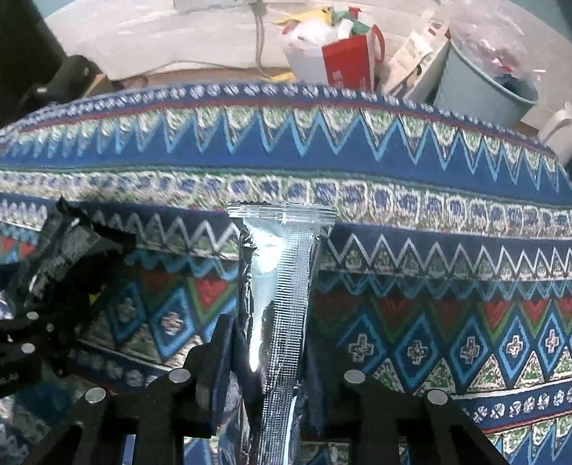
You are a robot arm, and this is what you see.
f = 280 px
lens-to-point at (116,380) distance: 13.3 cm
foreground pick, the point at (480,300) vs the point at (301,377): the point at (301,377)
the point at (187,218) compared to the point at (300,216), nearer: the point at (300,216)
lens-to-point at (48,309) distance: 10.8 cm
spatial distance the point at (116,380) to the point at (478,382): 22.3 cm
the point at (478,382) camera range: 12.0 cm
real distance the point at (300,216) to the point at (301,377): 6.3 cm
